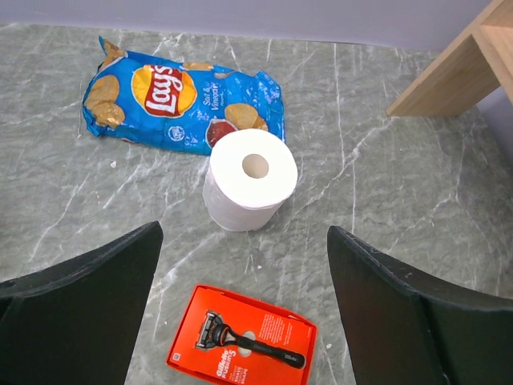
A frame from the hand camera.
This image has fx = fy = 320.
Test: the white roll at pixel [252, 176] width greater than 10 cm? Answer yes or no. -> Yes
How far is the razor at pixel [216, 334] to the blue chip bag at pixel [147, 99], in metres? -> 0.342 m
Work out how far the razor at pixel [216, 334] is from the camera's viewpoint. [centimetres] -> 38.5 cm
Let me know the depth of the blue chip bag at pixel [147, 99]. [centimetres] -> 46.3 cm
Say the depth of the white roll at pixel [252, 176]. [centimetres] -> 40.8 cm
